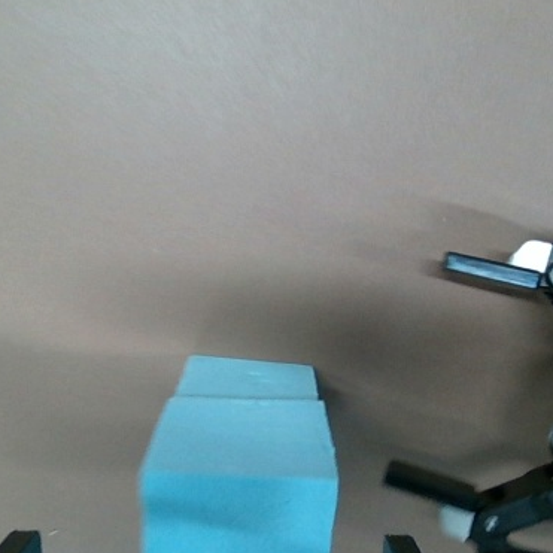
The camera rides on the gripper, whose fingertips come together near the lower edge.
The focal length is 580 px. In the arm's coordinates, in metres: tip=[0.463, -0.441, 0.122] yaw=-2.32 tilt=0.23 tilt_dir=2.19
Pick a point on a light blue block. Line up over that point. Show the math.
Light blue block: pixel (224, 377)
Going straight down, the gripper lands at: (221, 500)
Error right in the picture ~ -0.007 m
Error up in the picture ~ 0.006 m
Picture right, in the arm's axes = (cos(yaw), sin(yaw)) = (cos(-2.32), sin(-2.32)) = (-0.681, -0.732)
Picture up, in the arm's axes = (-sin(yaw), cos(yaw)) = (0.732, -0.681)
Move = error right * picture right + error up * picture up = -0.007 * (-0.681, -0.732) + 0.006 * (0.732, -0.681) = (0.009, 0.001) m
Goal = tip + move = (0.463, -0.441) + (0.009, 0.001) = (0.472, -0.440) m
Distance to move = sqrt(0.009**2 + 0.001**2) = 0.009 m
Lined up before the move (within 0.02 m)? 0.009 < 0.02, so yes
